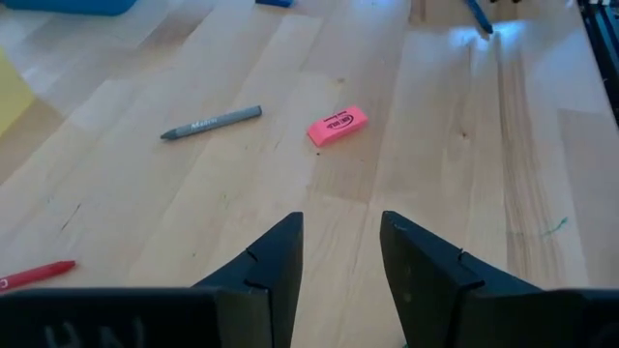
Before grasping the grey crayon at (211, 122), what lateral and vertical alignment move is needed?
A: 9.9 centimeters right / 0.7 centimeters up
B: 9.9 centimeters left / 0.7 centimeters up
B
How much farther forward along the gripper's pointing direction is the red crayon at (34, 275) than the fingertips?
A: 7.2 centimeters
B: 11.8 centimeters
C: 4.4 centimeters
D: 2.7 centimeters
A
Give me the in-plane correction for aiming the gripper at the red crayon at (34, 275).
A: 19.3 centimeters left / 7.5 centimeters down
B: 19.3 centimeters right / 7.5 centimeters down
C: 19.3 centimeters right / 7.5 centimeters up
D: 19.3 centimeters left / 7.5 centimeters up
A
How far away from the fingertips is the pink eraser?
A: 35.0 centimeters
B: 16.9 centimeters
C: 50.4 centimeters
D: 24.3 centimeters
B
how far in front of the tool tip is the grey crayon at (211, 122), along the approach
A: 17.7 centimeters
B: 30.1 centimeters
C: 6.1 centimeters
D: 10.4 centimeters
A
